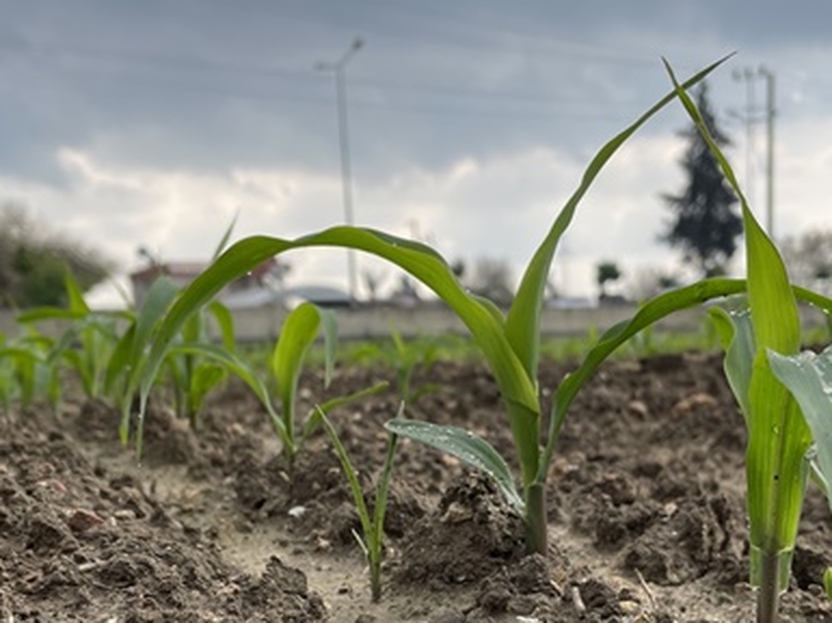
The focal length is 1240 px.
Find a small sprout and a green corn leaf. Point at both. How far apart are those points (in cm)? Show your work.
Small sprout: pixel (361, 502), depth ≈ 49.4 cm
Green corn leaf: pixel (390, 252), depth ≈ 43.6 cm
Difference across the image ≈ 9.5 cm
Depth difference = 49.4 - 43.6 = 5.8 cm
Straight-line distance = √(difference across the image² + depth difference²) = √(9.5² + 5.8²) = 11.1 cm
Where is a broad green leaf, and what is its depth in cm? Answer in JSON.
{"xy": [554, 236], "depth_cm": 44.7}
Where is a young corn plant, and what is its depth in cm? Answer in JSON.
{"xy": [487, 336], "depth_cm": 45.9}
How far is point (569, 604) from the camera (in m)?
0.471
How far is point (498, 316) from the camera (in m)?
0.468
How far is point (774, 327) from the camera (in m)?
0.393
